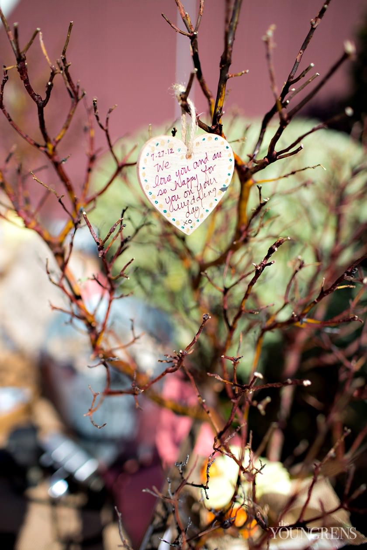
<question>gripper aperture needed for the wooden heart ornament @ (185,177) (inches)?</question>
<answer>Something like 2.9in.</answer>
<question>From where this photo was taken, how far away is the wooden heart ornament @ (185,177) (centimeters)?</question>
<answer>It's 44.8cm away.</answer>
